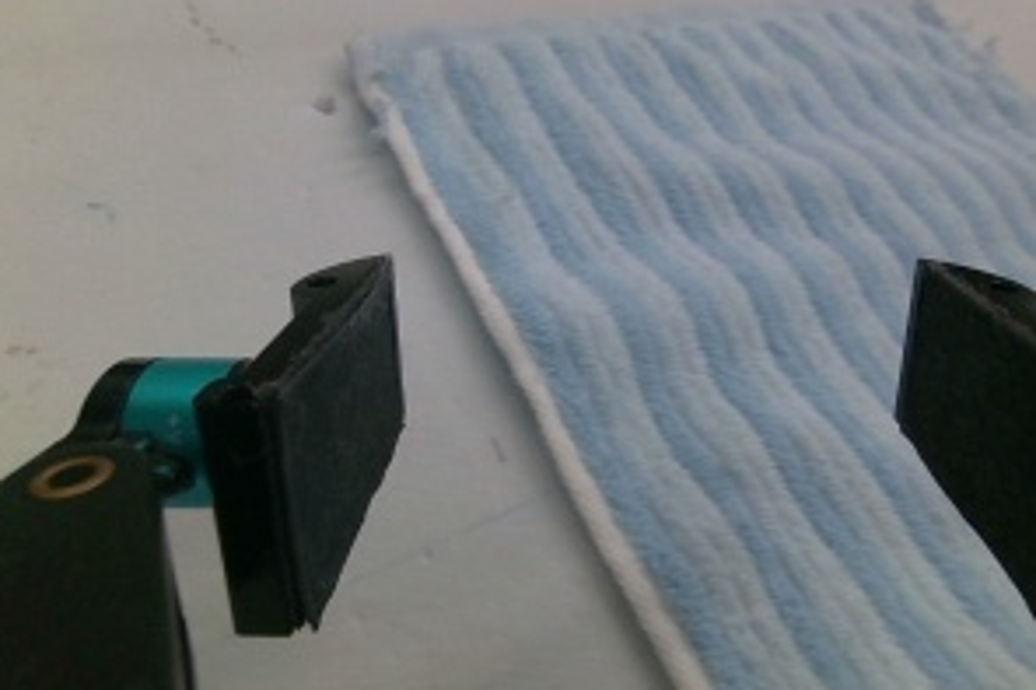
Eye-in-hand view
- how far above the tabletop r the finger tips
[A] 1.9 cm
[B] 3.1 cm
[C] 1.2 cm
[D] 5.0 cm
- D
